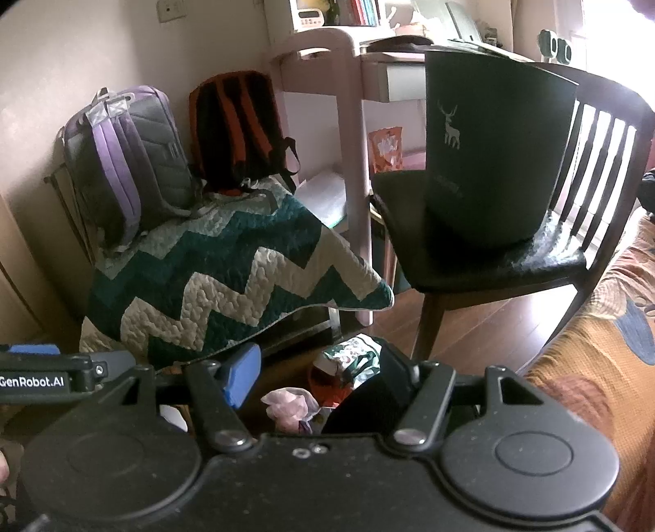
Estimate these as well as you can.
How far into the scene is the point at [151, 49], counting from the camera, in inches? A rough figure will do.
Close to 23 in.
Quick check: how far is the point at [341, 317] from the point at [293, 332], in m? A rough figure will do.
Approximately 0.19 m.
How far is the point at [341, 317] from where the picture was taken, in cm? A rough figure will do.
Depth: 93 cm.
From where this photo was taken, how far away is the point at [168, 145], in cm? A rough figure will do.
The depth is 66 cm.
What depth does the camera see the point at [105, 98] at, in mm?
The camera is 494 mm from the point at [105, 98].
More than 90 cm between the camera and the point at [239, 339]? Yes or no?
No
